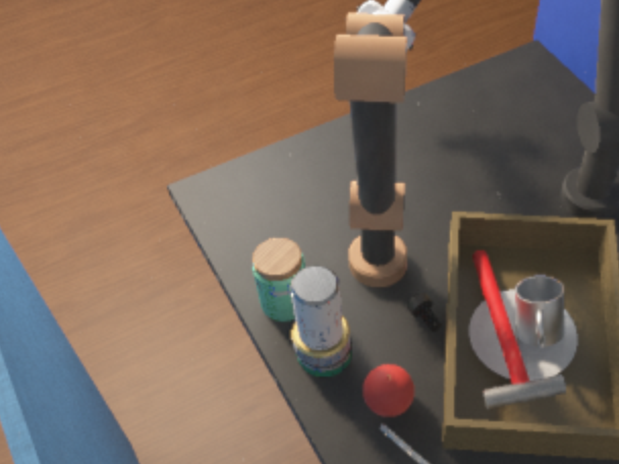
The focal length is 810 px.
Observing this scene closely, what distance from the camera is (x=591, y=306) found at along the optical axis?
125.9cm

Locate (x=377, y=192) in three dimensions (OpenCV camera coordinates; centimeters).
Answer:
(9.7, -5.5, 114.0)

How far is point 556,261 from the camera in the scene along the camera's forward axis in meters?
1.319

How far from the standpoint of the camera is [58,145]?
9.064 feet

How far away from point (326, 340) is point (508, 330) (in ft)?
0.877

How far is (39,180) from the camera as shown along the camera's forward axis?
266.9 centimetres

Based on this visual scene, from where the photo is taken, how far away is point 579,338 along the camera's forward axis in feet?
4.013

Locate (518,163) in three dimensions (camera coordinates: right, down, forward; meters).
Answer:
(0.382, -0.125, 1.467)

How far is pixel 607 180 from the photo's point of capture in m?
1.317

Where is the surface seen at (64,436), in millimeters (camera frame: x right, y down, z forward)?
(-289, 243, 987)

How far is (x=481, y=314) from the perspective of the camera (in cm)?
125.1

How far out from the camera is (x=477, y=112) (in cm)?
155.8

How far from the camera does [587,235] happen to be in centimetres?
129.4
